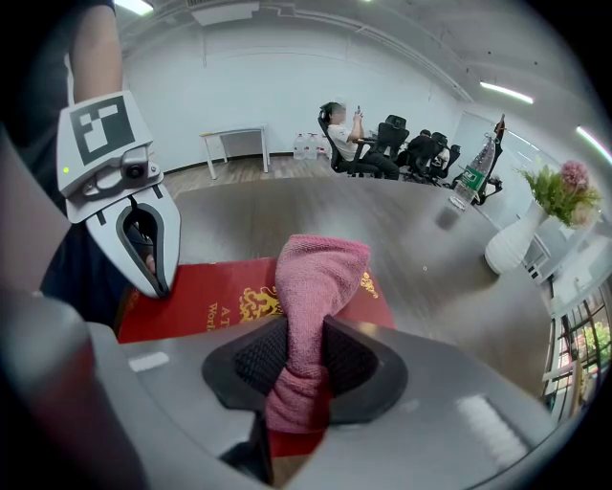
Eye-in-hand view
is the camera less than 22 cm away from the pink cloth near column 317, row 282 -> yep
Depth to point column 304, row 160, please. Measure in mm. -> ~2640 mm
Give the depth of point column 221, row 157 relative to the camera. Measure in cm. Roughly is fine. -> ~241 cm
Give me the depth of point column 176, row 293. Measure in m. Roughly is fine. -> ~0.12 m
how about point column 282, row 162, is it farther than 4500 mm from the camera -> nope
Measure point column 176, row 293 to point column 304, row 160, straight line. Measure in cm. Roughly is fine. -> ~309 cm
